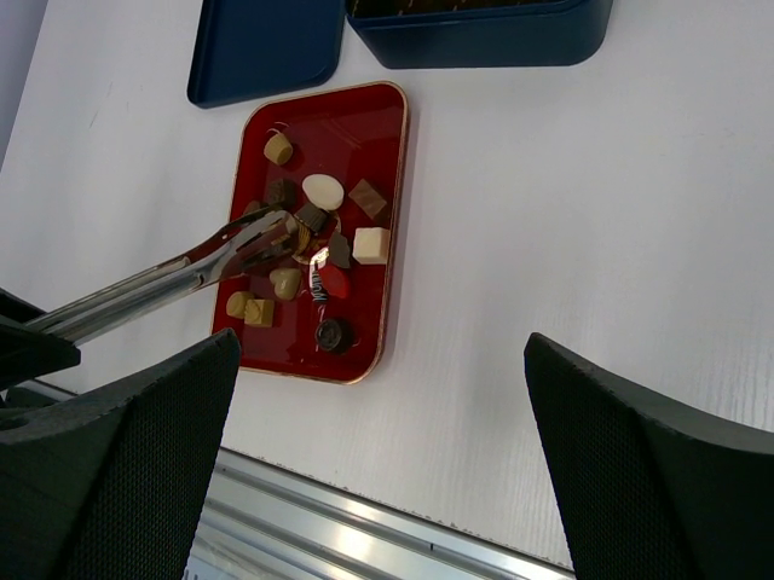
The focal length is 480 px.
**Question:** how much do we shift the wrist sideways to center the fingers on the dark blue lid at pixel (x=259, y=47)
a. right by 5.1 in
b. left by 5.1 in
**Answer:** b.

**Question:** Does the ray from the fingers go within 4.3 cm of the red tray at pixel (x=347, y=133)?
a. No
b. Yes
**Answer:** a.

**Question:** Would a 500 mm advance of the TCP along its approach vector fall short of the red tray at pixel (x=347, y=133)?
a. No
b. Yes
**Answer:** a.

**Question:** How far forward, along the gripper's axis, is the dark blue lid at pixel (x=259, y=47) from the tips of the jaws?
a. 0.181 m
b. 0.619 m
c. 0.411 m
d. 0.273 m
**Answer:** c.

